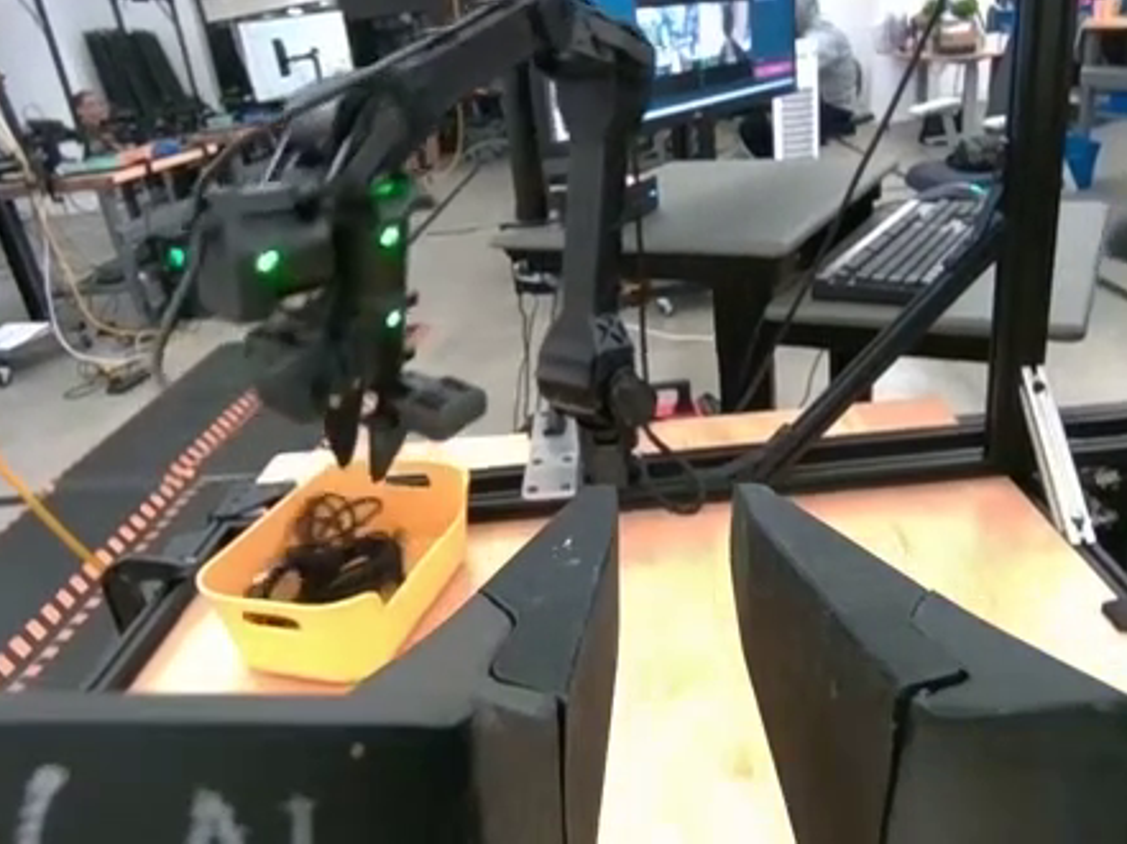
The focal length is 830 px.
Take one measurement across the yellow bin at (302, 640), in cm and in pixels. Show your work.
Real size ≈ 21.0 cm
Opposite edges: (237, 645), (467, 492)
Size in the image = √((467 − 237)² + (645 − 492)²) = 276 px
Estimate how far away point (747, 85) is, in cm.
137.0
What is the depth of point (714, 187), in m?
1.361
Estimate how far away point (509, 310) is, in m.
3.817
